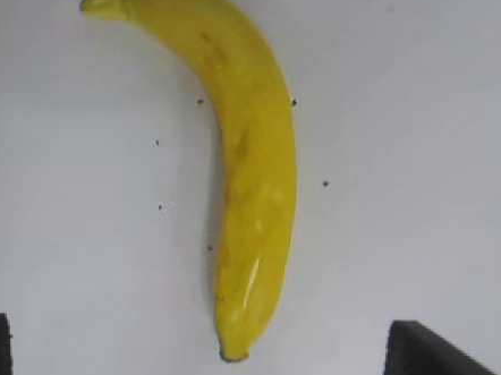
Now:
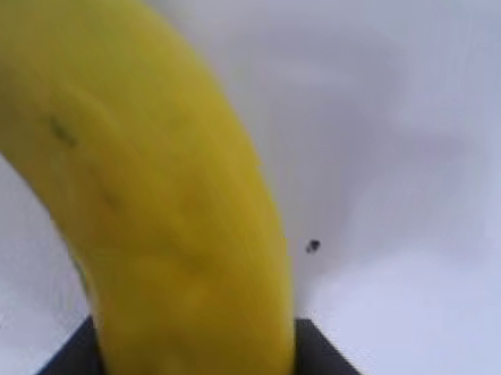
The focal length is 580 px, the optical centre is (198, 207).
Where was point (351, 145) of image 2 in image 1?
[302, 65]
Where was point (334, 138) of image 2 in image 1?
[294, 63]
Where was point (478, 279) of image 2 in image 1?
[369, 126]
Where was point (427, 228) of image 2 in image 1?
[341, 103]
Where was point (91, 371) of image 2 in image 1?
on the gripper
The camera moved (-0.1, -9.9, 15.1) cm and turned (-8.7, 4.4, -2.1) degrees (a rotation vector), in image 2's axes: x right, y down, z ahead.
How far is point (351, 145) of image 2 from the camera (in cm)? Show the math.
Match in image 1: (302, 65)
Lens distortion: small
Without the rotation = (302, 65) rotated by (8.7, -4.4, 2.1) degrees = (267, -27)
Parallax in y = -27 − 145 = -172 px
Pixels from centre = -27 − 207 = -234 px
Depth = (focal length × move down − pixels from centre × move ahead) ÷ parallax = (580 × (-9.9) − (-234) × 15.1) ÷ (-172) = (-5742 − (-3533.4)) ÷ (-172) = -2208.6 ÷ (-172) = 12.8 cm
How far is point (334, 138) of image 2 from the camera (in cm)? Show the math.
Match in image 1: (294, 63)
Lens distortion: small
Without the rotation = (294, 63) rotated by (8.7, -4.4, 2.1) degrees = (259, -30)
Parallax in y = -30 − 138 = -168 px
Pixels from centre = -30 − 207 = -237 px
Depth = (focal length × move down − pixels from centre × move ahead) ÷ parallax = (580 × (-9.9) − (-237) × 15.1) ÷ (-168) = (-5742 − (-3578.7)) ÷ (-168) = -2163.3 ÷ (-168) = 12.9 cm
